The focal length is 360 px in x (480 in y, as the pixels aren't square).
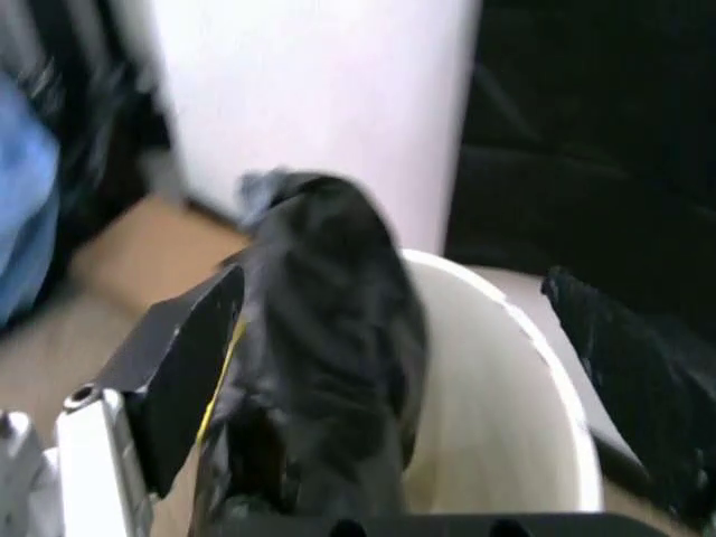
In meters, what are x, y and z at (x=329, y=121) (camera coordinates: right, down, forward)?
(-0.033, -0.160, 0.526)

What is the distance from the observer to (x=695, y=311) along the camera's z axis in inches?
12.93

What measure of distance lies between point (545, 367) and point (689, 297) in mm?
171

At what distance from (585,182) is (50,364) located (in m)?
0.753

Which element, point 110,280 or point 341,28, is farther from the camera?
point 110,280

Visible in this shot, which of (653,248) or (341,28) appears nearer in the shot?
(653,248)

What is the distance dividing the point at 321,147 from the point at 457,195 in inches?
9.05

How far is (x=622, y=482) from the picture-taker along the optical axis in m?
0.481

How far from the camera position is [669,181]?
0.304 meters

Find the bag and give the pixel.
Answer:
[326, 323]

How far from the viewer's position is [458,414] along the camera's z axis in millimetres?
360

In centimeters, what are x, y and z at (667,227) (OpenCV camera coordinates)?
(27.8, -2.8, 31.9)

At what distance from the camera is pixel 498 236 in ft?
1.345

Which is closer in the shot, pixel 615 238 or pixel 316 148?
pixel 615 238

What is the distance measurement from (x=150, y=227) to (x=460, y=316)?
651mm

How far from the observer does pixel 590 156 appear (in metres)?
0.331

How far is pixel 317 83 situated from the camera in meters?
0.510

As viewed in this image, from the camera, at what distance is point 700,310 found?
32.5 cm
